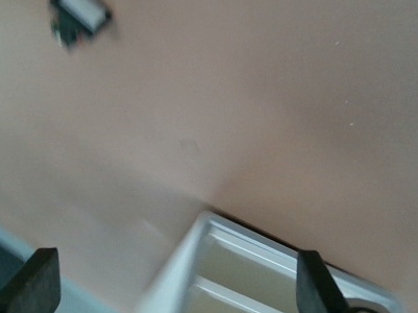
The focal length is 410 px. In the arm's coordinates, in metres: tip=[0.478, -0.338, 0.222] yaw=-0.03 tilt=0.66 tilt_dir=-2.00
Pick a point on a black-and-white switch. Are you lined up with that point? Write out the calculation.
Black-and-white switch: at (81, 10)
Where the gripper would land if lowered straight down: (267, 25)
Offset right in the picture ≈ -0.159 m
Offset up in the picture ≈ 0.004 m
Picture right, in the arm's axes = (cos(yaw), sin(yaw)) = (cos(-0.03), sin(-0.03)) = (1.000, -0.030)
Picture up, in the arm's axes = (-sin(yaw), cos(yaw)) = (0.030, 1.000)
Move = offset right × picture right + offset up × picture up = -0.159 × (1.000, -0.030) + 0.004 × (0.030, 1.000) = (-0.159, 0.009) m
Target = tip + move = (0.478, -0.338) + (-0.159, 0.009) = (0.319, -0.329) m
Distance to move = √((-0.159)² + 0.009²) = 0.159 m
Lined up (within 0.02 m)? 0.159 ≥ 0.02, so no
